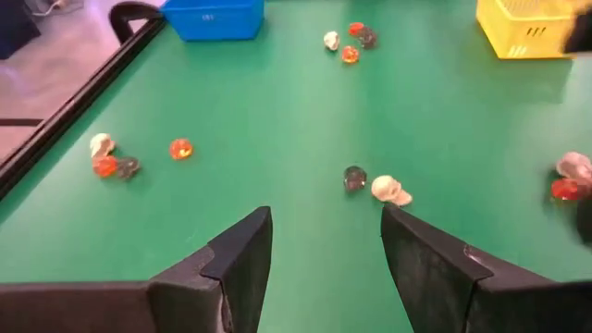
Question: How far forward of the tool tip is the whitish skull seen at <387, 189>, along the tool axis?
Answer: About 13.6 centimeters

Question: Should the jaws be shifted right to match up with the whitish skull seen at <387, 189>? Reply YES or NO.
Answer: YES

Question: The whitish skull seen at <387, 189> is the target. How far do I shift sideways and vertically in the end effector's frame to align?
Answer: Right 6.4 centimeters / down 4.7 centimeters

